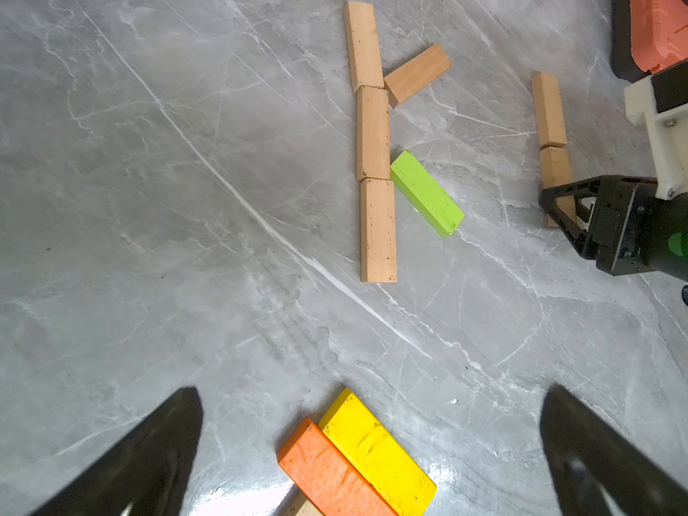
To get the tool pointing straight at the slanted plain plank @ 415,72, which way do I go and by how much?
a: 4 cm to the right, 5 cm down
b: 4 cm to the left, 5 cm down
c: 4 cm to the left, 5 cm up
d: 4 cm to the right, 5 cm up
d

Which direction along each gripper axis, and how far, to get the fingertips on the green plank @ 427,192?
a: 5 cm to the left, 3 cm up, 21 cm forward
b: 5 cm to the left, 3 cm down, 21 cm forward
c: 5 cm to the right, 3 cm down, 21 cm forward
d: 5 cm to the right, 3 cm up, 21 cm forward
c

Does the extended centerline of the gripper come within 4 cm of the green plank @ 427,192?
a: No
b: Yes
a

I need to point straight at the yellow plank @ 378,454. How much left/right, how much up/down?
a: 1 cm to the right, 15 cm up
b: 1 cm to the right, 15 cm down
b

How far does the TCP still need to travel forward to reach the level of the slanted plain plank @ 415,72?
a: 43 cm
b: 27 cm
b

